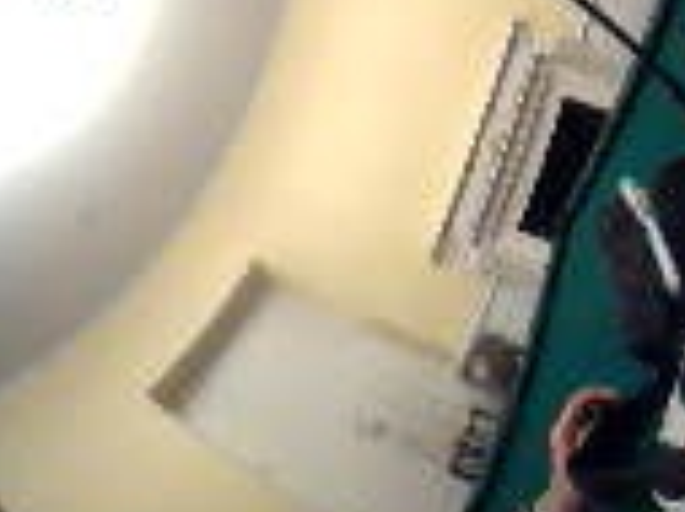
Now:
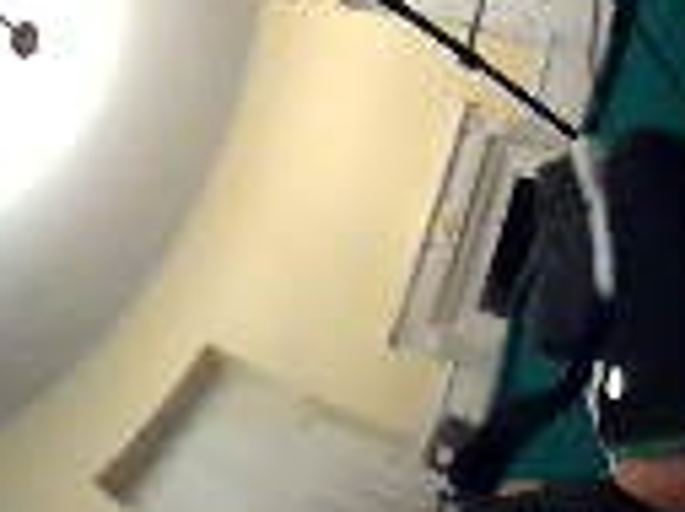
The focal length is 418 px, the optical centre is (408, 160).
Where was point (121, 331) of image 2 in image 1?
[171, 248]
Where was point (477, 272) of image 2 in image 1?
[521, 192]
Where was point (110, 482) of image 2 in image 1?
[159, 396]
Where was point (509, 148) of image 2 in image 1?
[558, 68]
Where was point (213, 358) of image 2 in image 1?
[259, 273]
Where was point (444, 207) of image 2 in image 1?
[490, 127]
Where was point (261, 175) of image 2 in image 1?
[306, 92]
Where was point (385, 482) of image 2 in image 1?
[426, 395]
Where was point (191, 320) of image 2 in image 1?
[238, 236]
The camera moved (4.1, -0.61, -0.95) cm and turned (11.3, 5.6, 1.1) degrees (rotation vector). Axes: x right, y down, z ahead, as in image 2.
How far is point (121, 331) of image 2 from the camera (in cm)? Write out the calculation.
Same point in image 1: (171, 248)
Lens distortion: too large to triangulate
Depth ≈ 311.1 cm
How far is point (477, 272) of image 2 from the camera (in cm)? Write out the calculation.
Same point in image 1: (521, 192)
Lens distortion: small
Without the rotation = (521, 192) rotated by (-11.3, -5.6, -1.1) degrees = (483, 274)
Disparity in x = 483 - 477 = 6 px, too small to triangulate
Depth ≈ 321.2 cm
